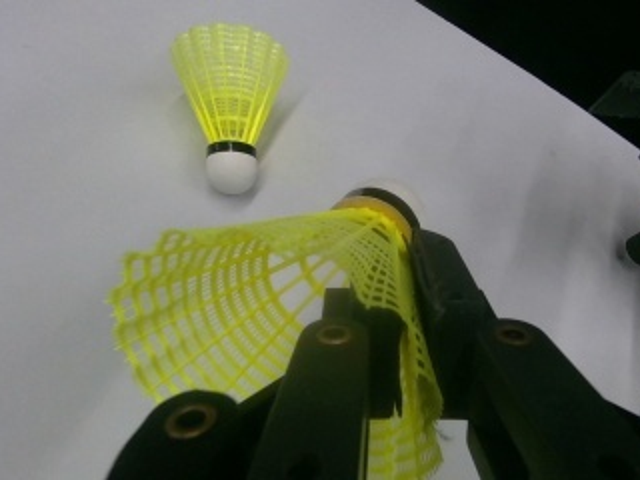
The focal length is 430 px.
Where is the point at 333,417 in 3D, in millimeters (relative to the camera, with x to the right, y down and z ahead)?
(2, 22, 54)

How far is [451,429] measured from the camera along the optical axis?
0.211m

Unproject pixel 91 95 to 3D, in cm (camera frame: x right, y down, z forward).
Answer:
(-12.7, -8.1, 25.2)

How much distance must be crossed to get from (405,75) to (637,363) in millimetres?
259

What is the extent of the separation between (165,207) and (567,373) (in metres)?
0.210

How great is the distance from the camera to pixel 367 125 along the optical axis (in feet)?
0.970

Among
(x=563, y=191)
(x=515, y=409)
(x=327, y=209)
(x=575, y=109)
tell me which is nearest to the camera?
(x=515, y=409)

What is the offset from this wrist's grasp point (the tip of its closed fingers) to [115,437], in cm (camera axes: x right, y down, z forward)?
(-10.0, 7.1, 6.6)

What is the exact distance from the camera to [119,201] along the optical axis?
8.88 inches

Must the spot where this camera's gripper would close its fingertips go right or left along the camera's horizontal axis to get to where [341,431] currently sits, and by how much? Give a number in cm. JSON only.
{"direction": "left", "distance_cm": 1.7}

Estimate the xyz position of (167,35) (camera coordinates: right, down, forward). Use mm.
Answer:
(-99, -134, 289)

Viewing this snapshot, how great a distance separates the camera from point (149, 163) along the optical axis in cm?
24.0

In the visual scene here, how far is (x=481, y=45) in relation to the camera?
38.1 cm

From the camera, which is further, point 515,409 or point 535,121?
point 535,121

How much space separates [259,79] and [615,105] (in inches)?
7.37

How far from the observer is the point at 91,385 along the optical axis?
18.4cm

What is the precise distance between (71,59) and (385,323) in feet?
0.874

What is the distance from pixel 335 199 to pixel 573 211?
0.187 m

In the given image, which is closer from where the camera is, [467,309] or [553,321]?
[467,309]

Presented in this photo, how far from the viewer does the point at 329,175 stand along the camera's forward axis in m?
0.267

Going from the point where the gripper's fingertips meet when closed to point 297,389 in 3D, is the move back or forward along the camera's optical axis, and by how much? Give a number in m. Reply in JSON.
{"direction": "back", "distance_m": 0.051}

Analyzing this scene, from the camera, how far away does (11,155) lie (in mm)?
223

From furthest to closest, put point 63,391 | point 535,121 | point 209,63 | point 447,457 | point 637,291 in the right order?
1. point 535,121
2. point 637,291
3. point 209,63
4. point 447,457
5. point 63,391

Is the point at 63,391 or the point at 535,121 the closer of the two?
the point at 63,391

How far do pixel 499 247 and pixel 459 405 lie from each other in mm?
222

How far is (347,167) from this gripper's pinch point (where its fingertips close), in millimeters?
171

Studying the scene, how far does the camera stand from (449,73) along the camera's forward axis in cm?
34.9
